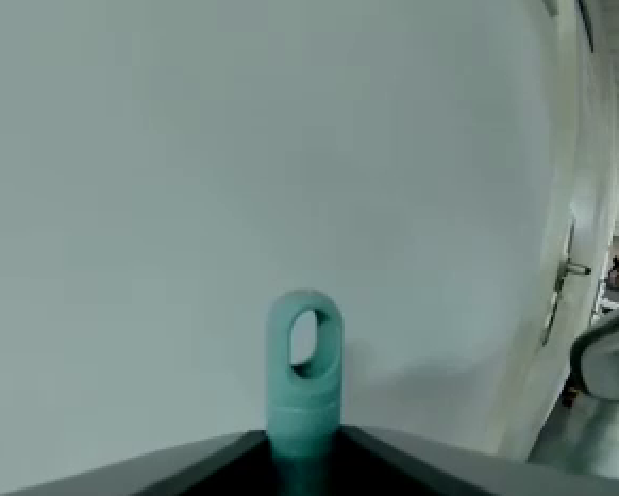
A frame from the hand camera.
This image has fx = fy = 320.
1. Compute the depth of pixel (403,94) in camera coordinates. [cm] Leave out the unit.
17.9
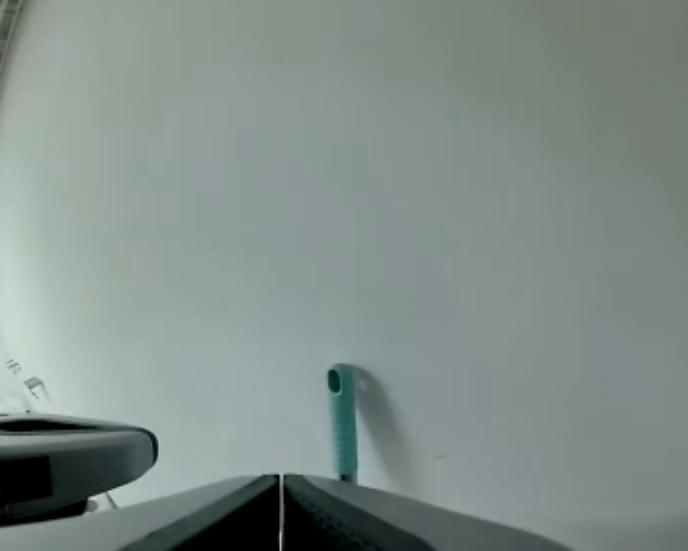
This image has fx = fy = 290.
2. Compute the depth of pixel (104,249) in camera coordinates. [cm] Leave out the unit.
39.7
